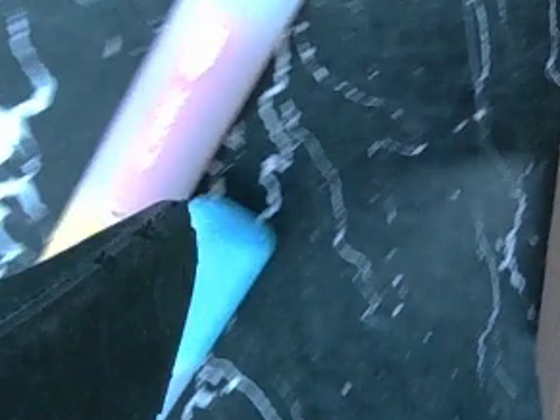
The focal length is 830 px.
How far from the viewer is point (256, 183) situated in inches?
8.57

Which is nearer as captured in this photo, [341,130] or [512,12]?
[512,12]

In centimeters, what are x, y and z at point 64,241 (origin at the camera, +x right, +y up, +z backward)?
(-5.1, -0.7, -21.9)

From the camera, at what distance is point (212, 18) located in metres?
0.187

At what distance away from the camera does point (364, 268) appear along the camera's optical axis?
222mm

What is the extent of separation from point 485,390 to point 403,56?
0.097 meters

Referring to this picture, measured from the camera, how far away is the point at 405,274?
0.220 meters

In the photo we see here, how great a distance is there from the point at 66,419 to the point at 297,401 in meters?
0.140

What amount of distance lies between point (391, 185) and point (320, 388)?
0.065 meters

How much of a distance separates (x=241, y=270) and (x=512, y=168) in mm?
71

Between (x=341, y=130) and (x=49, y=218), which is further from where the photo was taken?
(x=49, y=218)

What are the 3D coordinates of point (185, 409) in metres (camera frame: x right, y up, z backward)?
(-0.025, -0.056, -0.254)

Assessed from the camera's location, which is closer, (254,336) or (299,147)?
(299,147)

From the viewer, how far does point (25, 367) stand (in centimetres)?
10.0

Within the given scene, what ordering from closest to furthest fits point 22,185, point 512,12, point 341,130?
point 512,12 → point 341,130 → point 22,185

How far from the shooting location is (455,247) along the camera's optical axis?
0.213 metres

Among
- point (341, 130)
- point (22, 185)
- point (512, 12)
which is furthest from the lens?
point (22, 185)

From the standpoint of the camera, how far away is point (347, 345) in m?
0.233

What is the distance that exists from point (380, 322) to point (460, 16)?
0.283ft

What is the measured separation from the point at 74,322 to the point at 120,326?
0.015 m

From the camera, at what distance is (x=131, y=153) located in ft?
0.672

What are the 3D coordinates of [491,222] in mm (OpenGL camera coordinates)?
(54, -3, -208)

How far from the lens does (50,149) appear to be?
0.741 feet
